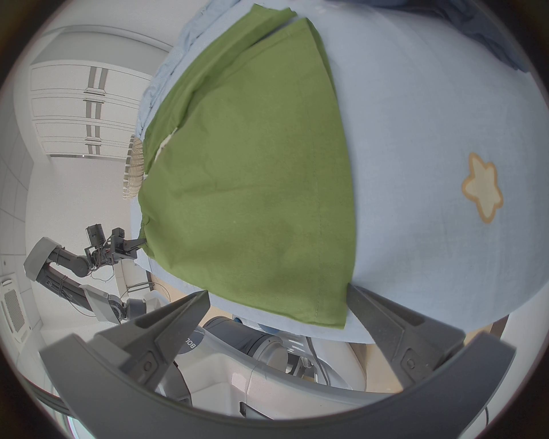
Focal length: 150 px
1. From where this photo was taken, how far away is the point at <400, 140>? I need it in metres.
approx. 0.063 metres
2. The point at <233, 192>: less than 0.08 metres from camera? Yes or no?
no
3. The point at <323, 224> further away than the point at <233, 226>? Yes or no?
no
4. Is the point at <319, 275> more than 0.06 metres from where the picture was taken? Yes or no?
yes
